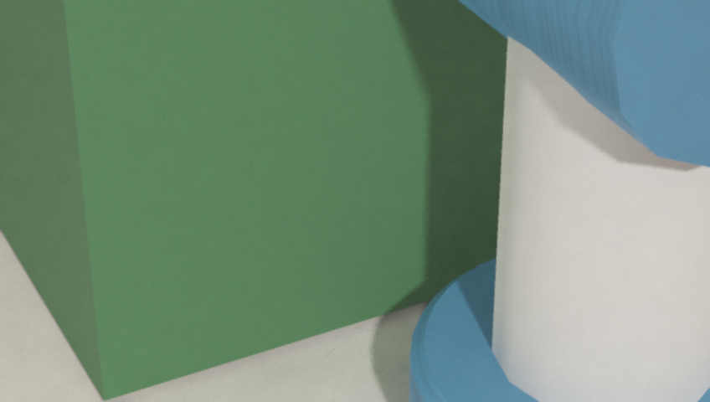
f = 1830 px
(1) 1000 millimetres: is point [228, 176] farther than that from the camera? Return a boolean.
Solution: False
(2) Assess if point [106, 12] is at a larger distance from the camera than point [383, 242]. Return a boolean.
Solution: False
(3) Is point [233, 2] set back farther from the camera than point [31, 211]? Return a boolean.
Solution: False
